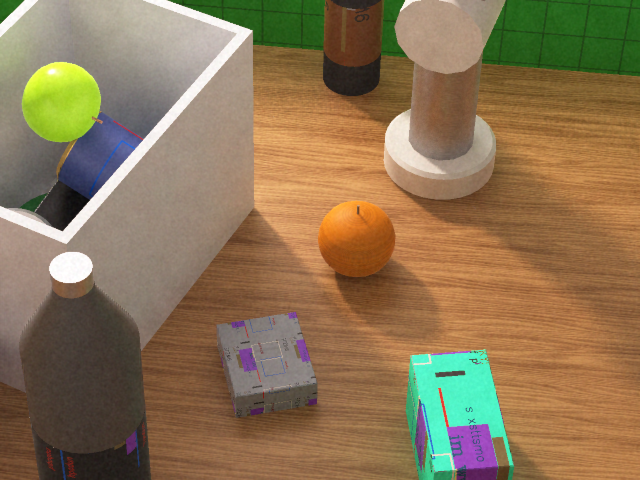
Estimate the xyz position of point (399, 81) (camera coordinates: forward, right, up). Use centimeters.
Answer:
(186.6, 8.4, 16.7)

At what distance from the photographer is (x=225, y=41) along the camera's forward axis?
1.584 m

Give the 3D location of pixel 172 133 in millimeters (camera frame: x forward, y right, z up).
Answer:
(1495, -124, 90)

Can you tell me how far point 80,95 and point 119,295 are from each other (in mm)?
180

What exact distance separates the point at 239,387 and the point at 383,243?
20.3 centimetres

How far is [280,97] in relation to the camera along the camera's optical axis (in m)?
1.845

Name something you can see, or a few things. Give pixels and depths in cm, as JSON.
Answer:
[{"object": "bottle", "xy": [84, 381], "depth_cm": 126.9}]

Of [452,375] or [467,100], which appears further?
[467,100]

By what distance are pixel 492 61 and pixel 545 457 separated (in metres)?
0.726

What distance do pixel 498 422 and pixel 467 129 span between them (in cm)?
36.6

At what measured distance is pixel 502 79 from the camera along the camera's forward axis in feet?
6.142

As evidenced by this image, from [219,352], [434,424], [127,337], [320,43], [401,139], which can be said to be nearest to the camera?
[127,337]

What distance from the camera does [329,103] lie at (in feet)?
6.036

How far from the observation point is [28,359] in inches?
50.40

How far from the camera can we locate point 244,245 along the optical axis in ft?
5.560

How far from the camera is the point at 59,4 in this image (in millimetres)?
1636

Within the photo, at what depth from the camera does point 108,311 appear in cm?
127.1

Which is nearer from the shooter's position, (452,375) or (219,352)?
(452,375)
